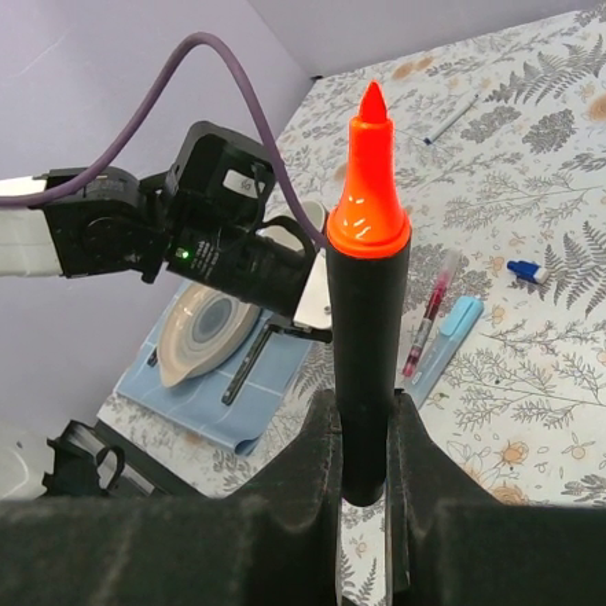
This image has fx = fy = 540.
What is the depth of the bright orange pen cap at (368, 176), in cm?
9.1
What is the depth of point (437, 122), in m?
0.698
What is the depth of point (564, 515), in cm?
3.4
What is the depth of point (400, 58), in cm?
85.4
